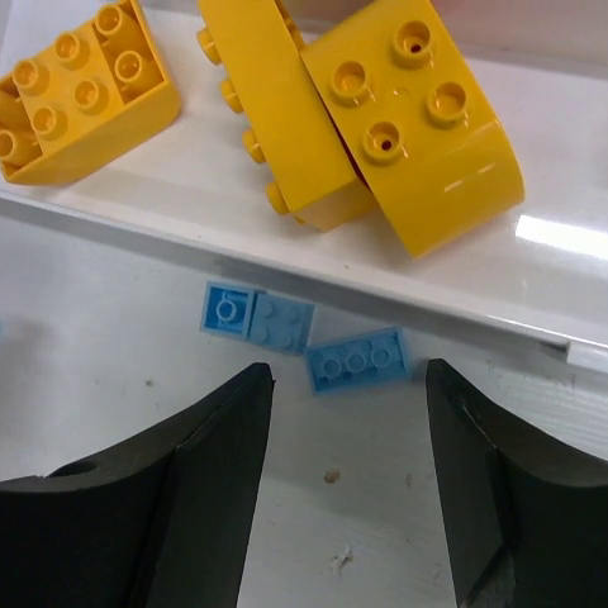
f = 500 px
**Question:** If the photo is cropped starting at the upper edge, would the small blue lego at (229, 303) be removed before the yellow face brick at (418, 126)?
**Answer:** no

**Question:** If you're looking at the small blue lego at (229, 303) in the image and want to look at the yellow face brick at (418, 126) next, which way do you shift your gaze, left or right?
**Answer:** right

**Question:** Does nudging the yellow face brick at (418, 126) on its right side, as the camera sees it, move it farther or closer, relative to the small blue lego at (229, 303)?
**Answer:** closer

